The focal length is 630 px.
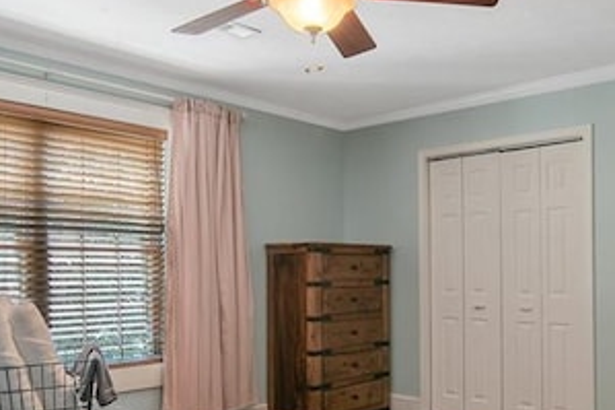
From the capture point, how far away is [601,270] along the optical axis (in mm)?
3834

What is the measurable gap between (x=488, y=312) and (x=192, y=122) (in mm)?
2406

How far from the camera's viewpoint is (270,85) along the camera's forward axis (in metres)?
4.31

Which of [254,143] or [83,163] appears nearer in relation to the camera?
[83,163]

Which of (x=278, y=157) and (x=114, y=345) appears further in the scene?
(x=278, y=157)

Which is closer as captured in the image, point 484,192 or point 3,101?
point 3,101

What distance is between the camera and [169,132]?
162 inches

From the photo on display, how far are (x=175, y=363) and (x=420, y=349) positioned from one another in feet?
6.22

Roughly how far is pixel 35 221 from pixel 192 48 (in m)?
1.27

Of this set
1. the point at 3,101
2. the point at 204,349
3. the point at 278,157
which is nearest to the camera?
the point at 3,101

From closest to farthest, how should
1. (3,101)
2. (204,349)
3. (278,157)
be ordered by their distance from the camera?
(3,101) → (204,349) → (278,157)

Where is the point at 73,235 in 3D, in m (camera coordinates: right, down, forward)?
(-1.33, 0.19, 3.64)

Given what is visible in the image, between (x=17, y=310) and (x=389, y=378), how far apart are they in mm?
3463

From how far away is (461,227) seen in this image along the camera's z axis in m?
4.59

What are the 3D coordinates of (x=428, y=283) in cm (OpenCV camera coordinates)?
(93, 61, 475)

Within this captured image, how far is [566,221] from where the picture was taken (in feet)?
13.3

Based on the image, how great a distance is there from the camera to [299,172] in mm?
4971

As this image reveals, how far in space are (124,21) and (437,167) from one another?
8.23ft

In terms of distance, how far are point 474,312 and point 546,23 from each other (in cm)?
208

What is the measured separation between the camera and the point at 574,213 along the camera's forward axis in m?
4.01

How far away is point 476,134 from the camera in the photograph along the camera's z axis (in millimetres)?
4528

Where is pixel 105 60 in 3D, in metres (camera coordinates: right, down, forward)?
(-1.15, -0.81, 3.79)

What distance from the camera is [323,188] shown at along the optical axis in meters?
5.17
